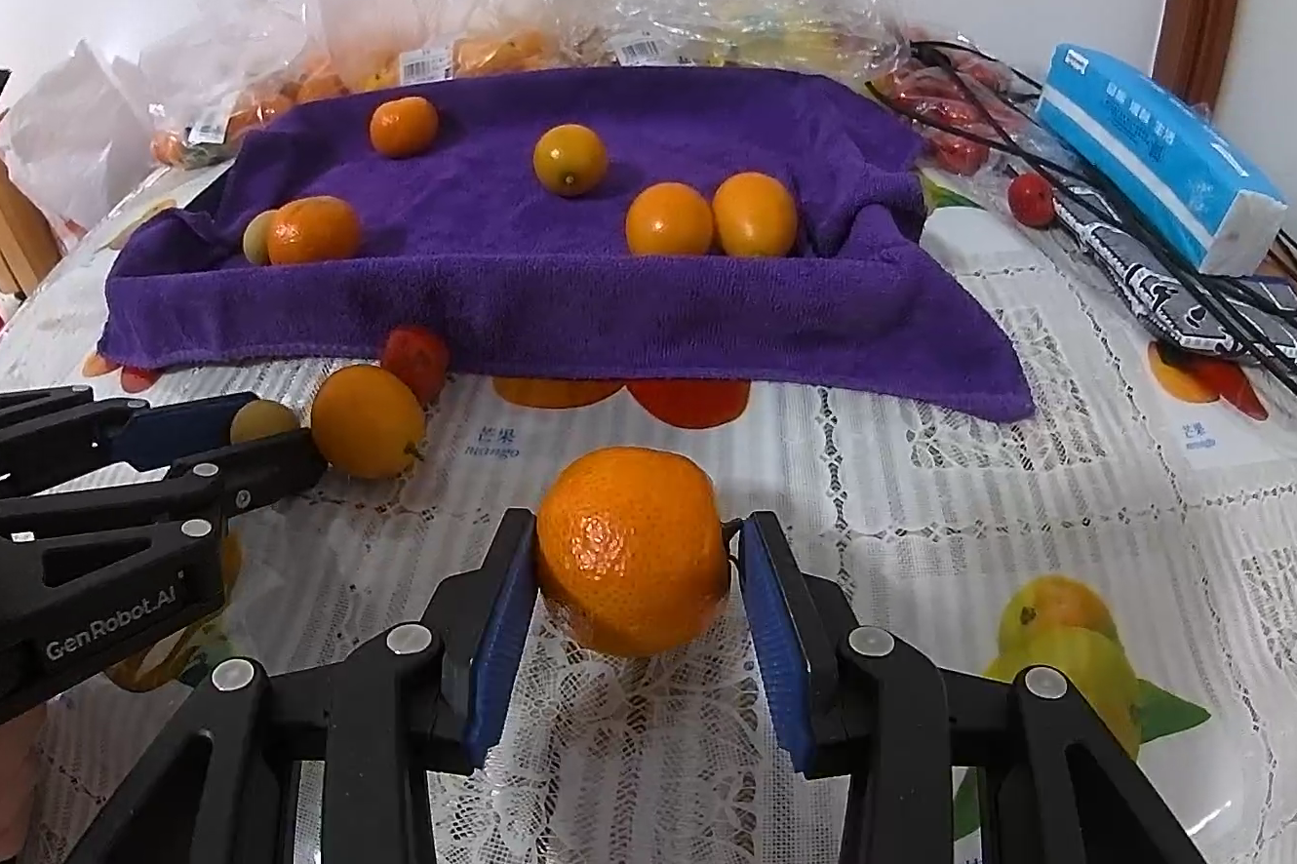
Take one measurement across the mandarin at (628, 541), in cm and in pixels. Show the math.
True size ≈ 4.1 cm
Edges: (608, 447), (654, 655)
Apparent size = √((654 - 608)² + (655 - 447)²) = 213 px
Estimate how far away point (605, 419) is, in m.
0.177
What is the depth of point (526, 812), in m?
0.097
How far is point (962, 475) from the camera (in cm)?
15.3
